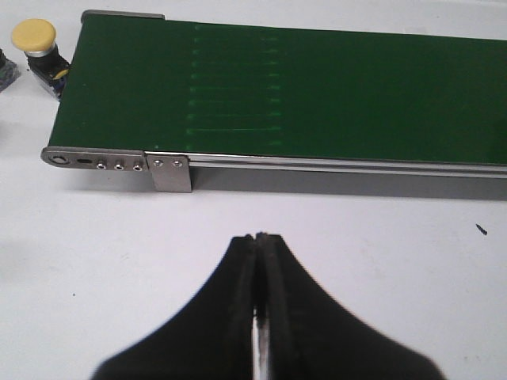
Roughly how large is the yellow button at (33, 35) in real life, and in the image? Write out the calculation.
Physical size ≈ 3.7 cm
Endpoints: (12, 35), (55, 35)
Size in the image = 55 - 12 = 43 px
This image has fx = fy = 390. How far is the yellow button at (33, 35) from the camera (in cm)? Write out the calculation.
Depth = focal length × physical size / size in the image = 390 × 3.7 / 43 = 33.6 cm
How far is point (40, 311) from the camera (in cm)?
31.7
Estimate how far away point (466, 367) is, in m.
0.323
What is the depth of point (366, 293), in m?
0.344
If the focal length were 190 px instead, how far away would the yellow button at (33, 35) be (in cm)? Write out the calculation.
Depth = focal length × physical size / size in the image = 190 × 3.7 / 43 = 16.3 cm
